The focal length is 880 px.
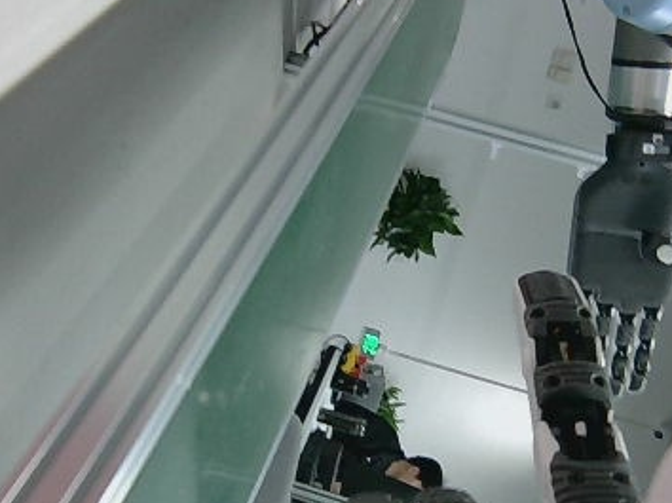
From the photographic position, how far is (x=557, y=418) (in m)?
0.194

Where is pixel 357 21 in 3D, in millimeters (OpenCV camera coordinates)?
(17, -176, 690)

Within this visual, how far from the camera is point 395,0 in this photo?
731 mm

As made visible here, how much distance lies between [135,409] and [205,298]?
7.8 cm

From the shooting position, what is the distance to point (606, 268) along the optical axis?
67.7cm

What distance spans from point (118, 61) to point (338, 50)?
7.29 inches

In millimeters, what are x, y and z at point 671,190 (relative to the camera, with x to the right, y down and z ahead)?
(255, -47, 661)

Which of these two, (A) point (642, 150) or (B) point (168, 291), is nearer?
(B) point (168, 291)

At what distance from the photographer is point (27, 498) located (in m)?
0.357

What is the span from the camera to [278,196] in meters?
0.528

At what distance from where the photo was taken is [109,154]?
2.443 ft

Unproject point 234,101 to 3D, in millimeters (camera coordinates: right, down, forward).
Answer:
(-114, -168, 1018)

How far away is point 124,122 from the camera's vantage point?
75.6 centimetres

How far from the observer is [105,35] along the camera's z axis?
686 mm

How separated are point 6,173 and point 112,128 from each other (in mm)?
151

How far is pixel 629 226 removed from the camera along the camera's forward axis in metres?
0.666

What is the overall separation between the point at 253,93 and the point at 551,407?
3.000 feet

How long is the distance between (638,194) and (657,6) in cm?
13.6

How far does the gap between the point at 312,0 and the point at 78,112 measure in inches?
23.94
